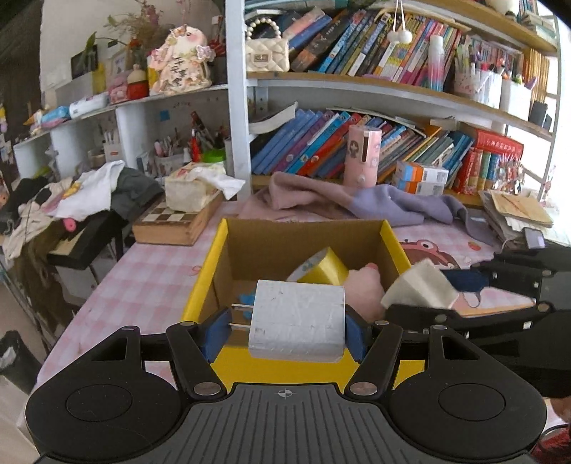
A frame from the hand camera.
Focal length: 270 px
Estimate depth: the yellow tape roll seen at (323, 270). It's roughly 317 millimetres from the lens.
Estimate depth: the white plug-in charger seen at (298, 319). It's roughly 122 millimetres from the lens.
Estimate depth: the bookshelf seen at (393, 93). It's roughly 587 millimetres from the lens.
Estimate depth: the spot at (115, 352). It's roughly 74 millimetres from the lens.
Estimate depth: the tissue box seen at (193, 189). It's roughly 492 millimetres from the lens.
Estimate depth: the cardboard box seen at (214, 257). It's roughly 307 millimetres from the lens.
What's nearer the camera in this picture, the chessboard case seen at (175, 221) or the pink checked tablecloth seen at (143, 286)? Pretty sure it's the pink checked tablecloth.
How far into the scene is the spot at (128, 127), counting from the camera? That's 673 millimetres.
